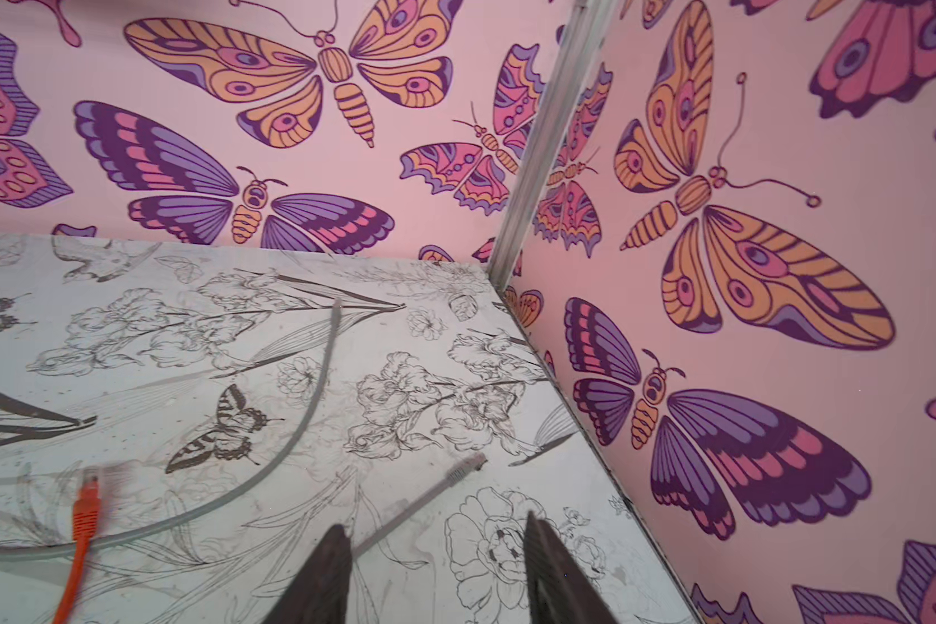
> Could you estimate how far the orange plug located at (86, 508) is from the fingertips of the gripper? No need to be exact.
28 cm
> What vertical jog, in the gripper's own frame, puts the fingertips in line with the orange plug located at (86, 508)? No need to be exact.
12 cm down
